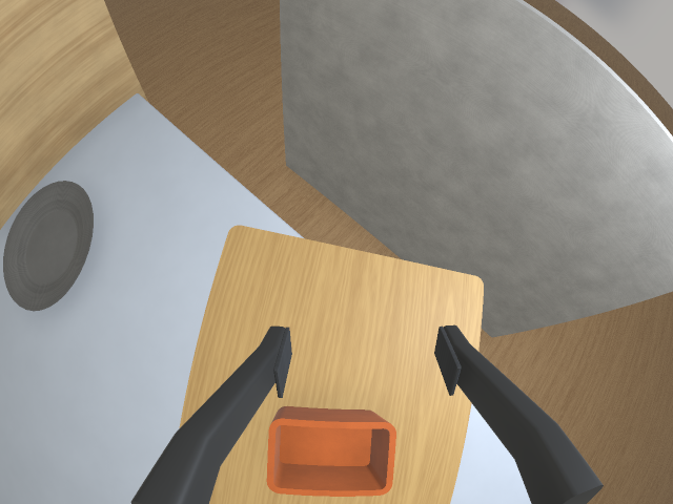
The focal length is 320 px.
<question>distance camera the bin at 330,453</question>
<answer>29.5 centimetres</answer>
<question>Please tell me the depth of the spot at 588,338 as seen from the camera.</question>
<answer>105.1 centimetres</answer>
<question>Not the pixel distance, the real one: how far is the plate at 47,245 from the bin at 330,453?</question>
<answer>45.9 centimetres</answer>
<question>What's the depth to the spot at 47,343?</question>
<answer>29.2 centimetres</answer>
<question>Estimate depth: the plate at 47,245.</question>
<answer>33.0 centimetres</answer>
